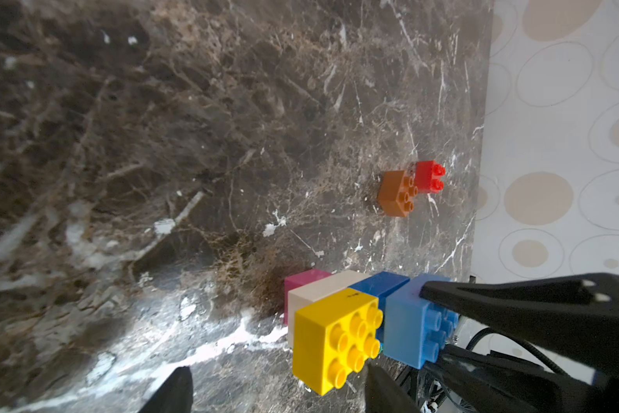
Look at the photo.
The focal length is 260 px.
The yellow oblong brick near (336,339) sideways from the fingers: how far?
For the yellow oblong brick near (336,339): 1.0 in right.
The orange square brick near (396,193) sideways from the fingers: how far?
For the orange square brick near (396,193): 4.3 in right.
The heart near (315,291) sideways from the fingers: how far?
For the heart near (315,291): 0.8 in right.
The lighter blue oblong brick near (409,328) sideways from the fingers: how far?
For the lighter blue oblong brick near (409,328): 2.7 in right.
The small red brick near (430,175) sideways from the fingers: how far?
For the small red brick near (430,175): 6.9 in right.
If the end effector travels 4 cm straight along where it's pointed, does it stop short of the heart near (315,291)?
yes
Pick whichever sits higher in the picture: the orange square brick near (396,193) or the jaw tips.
The orange square brick near (396,193) is higher in the picture.
